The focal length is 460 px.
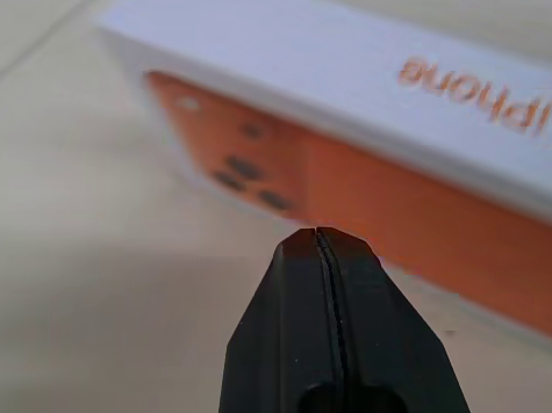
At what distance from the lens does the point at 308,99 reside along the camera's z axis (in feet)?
0.34

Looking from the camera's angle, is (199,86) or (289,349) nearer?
(289,349)

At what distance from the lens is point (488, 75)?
9.8 centimetres

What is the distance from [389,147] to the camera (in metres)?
0.10

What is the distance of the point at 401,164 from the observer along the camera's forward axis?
105 millimetres

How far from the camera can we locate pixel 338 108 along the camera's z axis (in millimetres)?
101

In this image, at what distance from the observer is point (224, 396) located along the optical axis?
0.202 feet

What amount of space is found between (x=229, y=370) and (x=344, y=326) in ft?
0.06

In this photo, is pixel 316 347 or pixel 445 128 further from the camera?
pixel 445 128

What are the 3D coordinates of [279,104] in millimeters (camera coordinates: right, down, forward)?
(1, -24, 109)

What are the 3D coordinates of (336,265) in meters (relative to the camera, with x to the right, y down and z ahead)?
(0.010, 0.010, 0.075)

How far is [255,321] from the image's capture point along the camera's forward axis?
7.0 centimetres

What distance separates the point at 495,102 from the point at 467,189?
1.9 centimetres

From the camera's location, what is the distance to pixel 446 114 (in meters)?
0.10

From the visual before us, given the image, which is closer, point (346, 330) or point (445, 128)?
point (346, 330)

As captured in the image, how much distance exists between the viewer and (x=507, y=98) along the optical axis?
0.10 meters

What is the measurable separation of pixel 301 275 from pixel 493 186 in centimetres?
4.9

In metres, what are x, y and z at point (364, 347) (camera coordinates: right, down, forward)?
(0.012, 0.019, 0.061)

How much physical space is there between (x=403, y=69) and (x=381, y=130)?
0.63 inches

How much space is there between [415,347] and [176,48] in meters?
0.09
